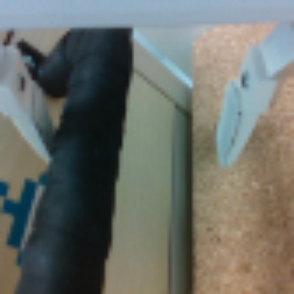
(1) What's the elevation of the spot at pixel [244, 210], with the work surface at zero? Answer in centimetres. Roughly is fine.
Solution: 0 cm
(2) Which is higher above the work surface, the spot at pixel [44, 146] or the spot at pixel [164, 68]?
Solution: the spot at pixel [44, 146]
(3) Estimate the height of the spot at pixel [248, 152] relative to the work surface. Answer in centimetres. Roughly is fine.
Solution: 0 cm
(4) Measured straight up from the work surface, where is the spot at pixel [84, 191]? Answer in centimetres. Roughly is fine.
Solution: 15 cm
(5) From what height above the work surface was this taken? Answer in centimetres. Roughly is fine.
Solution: 23 cm
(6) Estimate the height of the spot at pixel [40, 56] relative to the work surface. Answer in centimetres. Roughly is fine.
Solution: 16 cm
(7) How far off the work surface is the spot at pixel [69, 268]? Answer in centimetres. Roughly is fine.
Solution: 15 cm
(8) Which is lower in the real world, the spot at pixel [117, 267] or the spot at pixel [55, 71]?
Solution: the spot at pixel [117, 267]
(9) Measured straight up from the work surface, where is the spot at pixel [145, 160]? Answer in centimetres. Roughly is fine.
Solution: 4 cm
